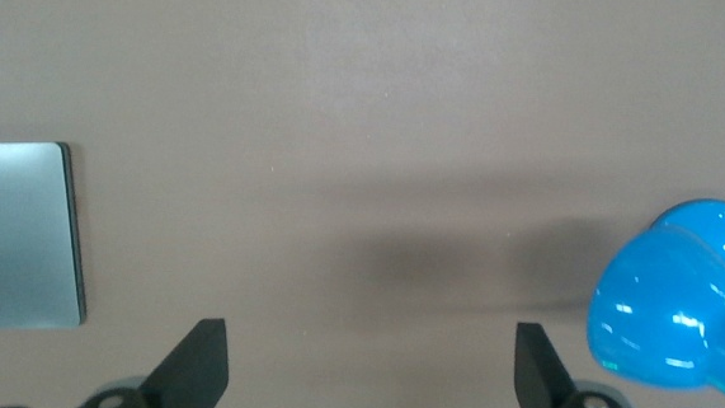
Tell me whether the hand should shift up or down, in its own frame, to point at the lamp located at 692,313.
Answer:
down
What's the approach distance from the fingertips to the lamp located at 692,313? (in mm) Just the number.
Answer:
125
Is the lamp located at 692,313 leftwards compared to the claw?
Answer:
no
